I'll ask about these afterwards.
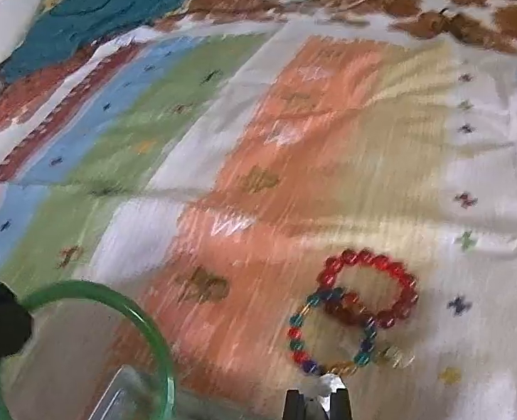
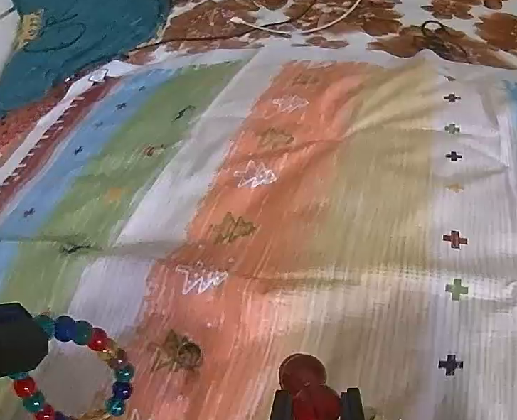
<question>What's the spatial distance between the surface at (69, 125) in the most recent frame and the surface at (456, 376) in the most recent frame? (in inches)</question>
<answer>24.6 inches</answer>
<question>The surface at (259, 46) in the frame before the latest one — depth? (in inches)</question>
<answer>25.0 inches</answer>
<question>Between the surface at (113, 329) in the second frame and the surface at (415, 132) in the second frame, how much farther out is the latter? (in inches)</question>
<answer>4.8 inches</answer>
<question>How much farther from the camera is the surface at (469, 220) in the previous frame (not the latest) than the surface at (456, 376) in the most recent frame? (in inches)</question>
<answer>3.5 inches</answer>
